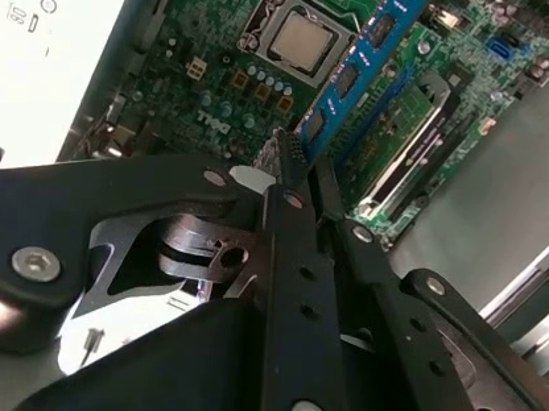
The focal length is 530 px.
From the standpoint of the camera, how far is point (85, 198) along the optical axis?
90 millimetres

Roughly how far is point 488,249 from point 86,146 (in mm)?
270

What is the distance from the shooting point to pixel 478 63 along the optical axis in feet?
1.201

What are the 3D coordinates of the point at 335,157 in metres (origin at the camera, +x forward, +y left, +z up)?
(0.403, -0.047, 0.037)

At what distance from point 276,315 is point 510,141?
33.6cm

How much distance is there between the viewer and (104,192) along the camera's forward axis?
0.310 feet

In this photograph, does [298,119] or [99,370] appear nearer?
[99,370]

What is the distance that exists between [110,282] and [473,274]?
29.4 cm

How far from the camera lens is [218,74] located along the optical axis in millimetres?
369

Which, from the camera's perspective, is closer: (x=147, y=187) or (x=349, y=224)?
(x=147, y=187)

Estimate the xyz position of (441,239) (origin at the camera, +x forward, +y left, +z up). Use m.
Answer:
(0.393, -0.124, -0.025)

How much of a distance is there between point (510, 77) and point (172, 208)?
339 mm

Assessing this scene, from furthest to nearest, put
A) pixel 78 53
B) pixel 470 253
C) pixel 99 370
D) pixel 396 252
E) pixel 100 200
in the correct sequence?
pixel 396 252 → pixel 470 253 → pixel 78 53 → pixel 100 200 → pixel 99 370

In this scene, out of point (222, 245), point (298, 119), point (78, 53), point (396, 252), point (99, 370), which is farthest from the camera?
point (396, 252)

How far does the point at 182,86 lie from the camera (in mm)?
373

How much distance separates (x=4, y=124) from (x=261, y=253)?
0.185 m

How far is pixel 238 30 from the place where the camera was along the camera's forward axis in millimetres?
354

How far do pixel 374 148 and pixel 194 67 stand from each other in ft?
0.439

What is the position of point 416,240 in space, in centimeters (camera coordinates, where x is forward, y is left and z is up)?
(42.1, -11.3, -2.8)

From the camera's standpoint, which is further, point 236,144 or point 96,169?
point 236,144

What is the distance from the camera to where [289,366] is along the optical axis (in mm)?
73

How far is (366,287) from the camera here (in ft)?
0.352

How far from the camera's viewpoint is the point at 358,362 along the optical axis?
0.301 ft
